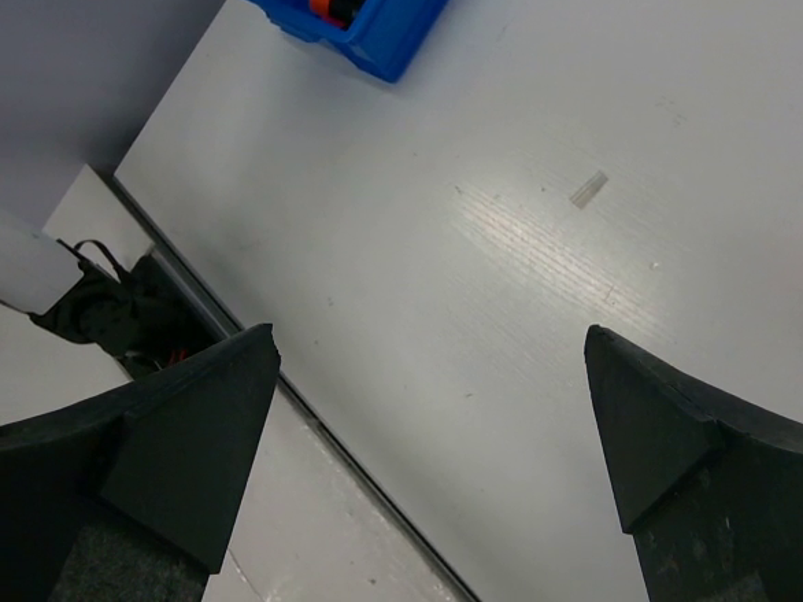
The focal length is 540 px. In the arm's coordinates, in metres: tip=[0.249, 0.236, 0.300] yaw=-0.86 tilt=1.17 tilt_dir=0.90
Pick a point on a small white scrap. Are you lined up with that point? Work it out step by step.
Small white scrap: pixel (583, 196)
Spot straight below the gripper: (600, 383)
Gap right in the image ≈ -0.003 m
Gap up in the image ≈ 0.145 m
Image right, in the arm's axes = (cos(yaw), sin(yaw)) = (cos(-0.86), sin(-0.86)) = (0.652, -0.758)
Image up, in the arm's axes = (-sin(yaw), cos(yaw)) = (0.758, 0.652)
Move = gap right * image right + gap up * image up = -0.003 * (0.652, -0.758) + 0.145 * (0.758, 0.652) = (0.108, 0.097) m
Goal = tip + move = (0.249, 0.236) + (0.108, 0.097) = (0.357, 0.333) m
Length of the move = sqrt(0.108^2 + 0.097^2) = 0.145 m
Lined up (within 0.02 m)? 0.145 >= 0.02, so no
